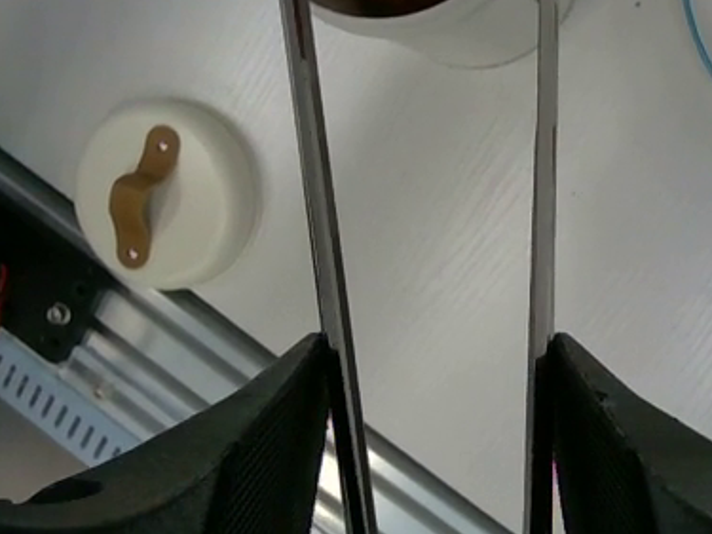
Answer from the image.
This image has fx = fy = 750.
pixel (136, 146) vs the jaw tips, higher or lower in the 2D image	higher
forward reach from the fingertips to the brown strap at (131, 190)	0.190 m
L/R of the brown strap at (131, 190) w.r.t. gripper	left
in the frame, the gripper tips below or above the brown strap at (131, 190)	below
